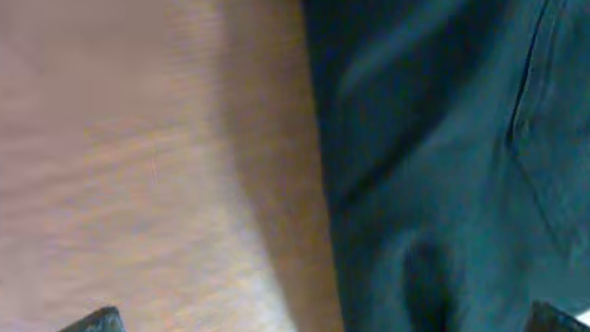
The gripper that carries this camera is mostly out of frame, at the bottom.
The sideways correction needed to align the end effector with the black cloth at x=522, y=81 is 7.8 cm right.
The fingertips would draw level with the black cloth at x=522, y=81 after a forward move of 9.3 cm.
